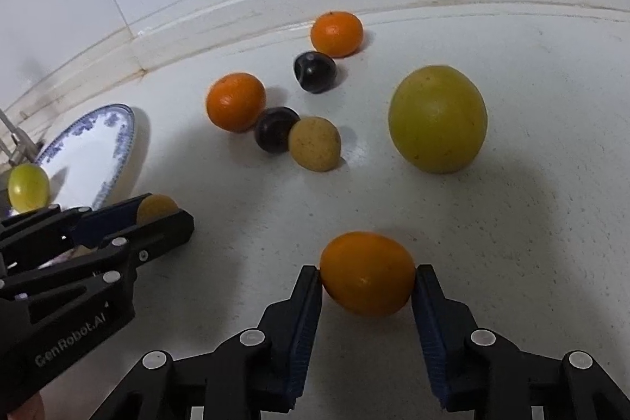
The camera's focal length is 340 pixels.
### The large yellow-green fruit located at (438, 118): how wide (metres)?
0.045 metres

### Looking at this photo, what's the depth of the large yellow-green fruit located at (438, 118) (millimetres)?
137 millimetres

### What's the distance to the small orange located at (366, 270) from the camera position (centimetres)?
10.7 centimetres

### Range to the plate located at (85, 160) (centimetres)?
23.1 centimetres

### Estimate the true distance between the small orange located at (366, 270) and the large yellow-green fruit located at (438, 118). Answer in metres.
0.070 metres

